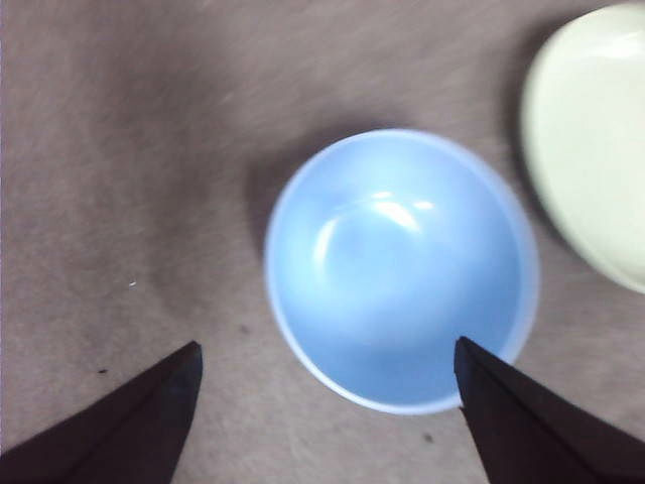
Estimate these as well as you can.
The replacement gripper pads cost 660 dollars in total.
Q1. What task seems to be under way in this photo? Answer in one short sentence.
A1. A gripper seems to be reaching for a blue bowl, perhaps to pick it up.

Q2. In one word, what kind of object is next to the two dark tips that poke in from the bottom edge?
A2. Bowl

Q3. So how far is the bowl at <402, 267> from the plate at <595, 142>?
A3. 166 mm

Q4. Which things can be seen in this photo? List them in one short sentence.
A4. There is a blue bowl, part of a pale green dish and two black gripper tips over a brownish-grey surface.

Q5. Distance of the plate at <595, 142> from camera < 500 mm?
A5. yes

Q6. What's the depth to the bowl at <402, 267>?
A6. 270 mm

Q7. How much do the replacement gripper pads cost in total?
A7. 660 dollars

